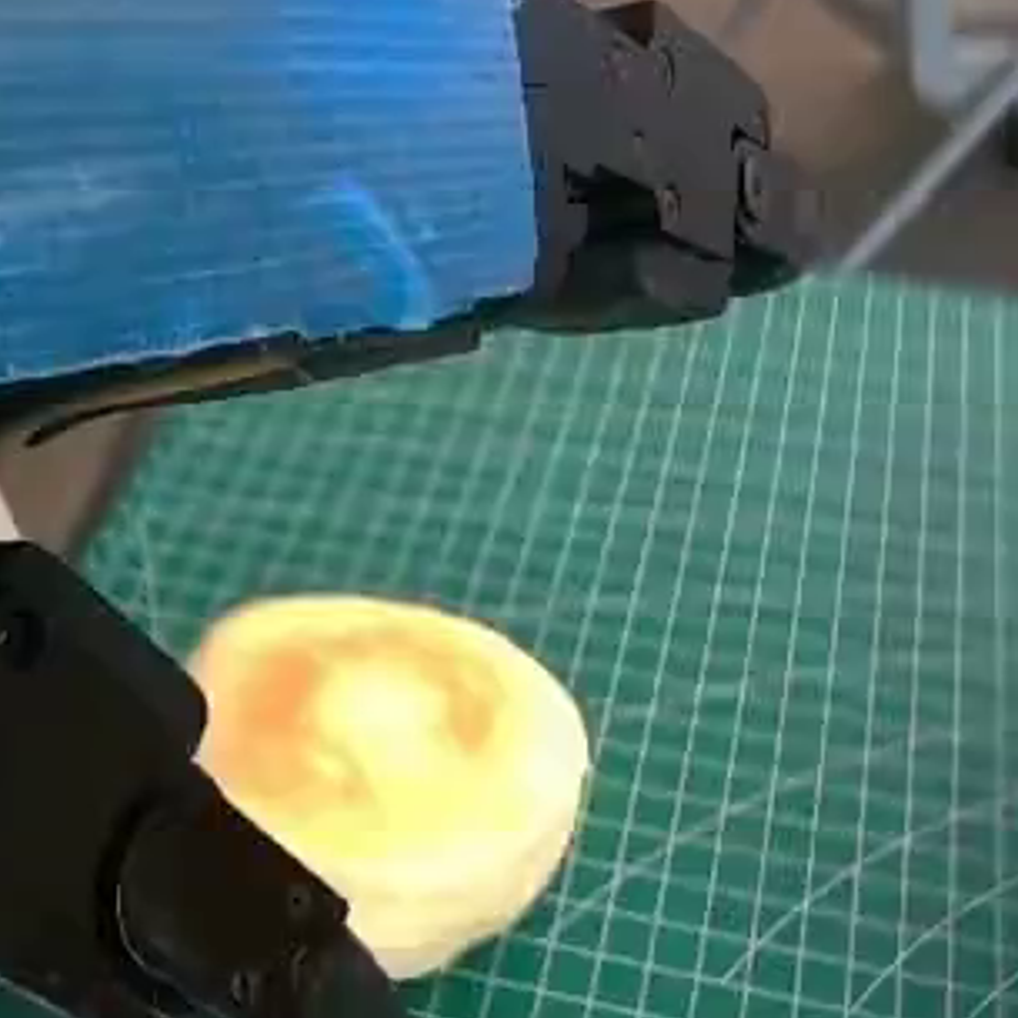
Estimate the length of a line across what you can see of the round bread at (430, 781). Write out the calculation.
Real size ≈ 7.4 cm
Edge pixels: (264, 599), (537, 897)
Size in the image = √((537 − 264)² + (897 − 599)²) = 404 px
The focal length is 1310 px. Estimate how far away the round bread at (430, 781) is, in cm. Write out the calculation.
Depth = focal length × real size ÷ size in the image = 1310 × 7.4 ÷ 404 = 24.0 cm
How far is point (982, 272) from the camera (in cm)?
140.5
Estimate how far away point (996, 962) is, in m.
0.251
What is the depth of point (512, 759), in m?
0.224
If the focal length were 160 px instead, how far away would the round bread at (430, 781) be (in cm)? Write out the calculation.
Depth = focal length × real size ÷ size in the image = 160 × 7.4 ÷ 404 = 2.9 cm
